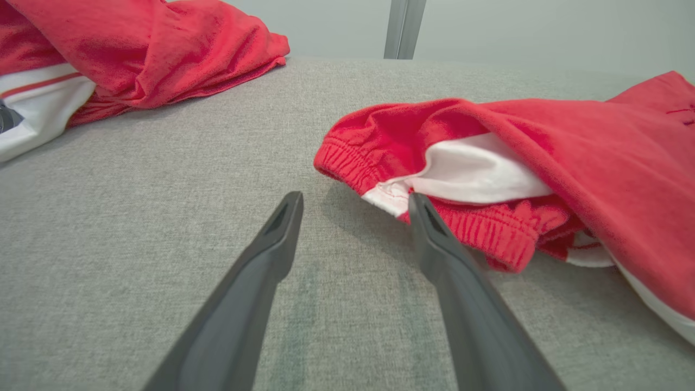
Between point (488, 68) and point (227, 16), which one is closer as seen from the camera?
point (227, 16)

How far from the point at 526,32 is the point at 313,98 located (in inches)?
25.34

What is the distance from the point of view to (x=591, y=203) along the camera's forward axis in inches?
3.89

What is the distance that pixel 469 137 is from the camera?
0.375ft

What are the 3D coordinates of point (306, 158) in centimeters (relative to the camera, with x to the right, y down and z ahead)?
(-2.9, -2.0, 19.0)

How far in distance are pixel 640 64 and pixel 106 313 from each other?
1.14m

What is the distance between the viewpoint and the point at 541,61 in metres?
0.66

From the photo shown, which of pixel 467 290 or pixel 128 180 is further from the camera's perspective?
pixel 128 180

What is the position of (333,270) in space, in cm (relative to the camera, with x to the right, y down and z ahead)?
(-0.7, 4.4, 13.8)

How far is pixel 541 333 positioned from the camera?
123 millimetres

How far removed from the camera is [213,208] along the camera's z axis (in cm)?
16.0

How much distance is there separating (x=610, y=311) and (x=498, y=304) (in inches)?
5.04

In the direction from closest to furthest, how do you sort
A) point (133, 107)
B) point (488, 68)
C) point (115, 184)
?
point (115, 184)
point (133, 107)
point (488, 68)

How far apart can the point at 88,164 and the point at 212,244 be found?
0.13 metres

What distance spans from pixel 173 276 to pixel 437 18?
67.6cm

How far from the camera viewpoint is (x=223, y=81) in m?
0.25

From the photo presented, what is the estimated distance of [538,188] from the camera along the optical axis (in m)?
0.11

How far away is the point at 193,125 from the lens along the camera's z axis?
214 millimetres

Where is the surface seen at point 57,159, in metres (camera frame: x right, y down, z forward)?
(-0.220, -0.020, 0.191)

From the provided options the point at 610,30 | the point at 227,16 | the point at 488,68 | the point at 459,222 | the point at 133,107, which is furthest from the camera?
the point at 610,30

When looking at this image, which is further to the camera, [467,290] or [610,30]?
[610,30]

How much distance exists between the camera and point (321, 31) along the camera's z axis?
583mm

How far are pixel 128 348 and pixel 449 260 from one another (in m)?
0.14
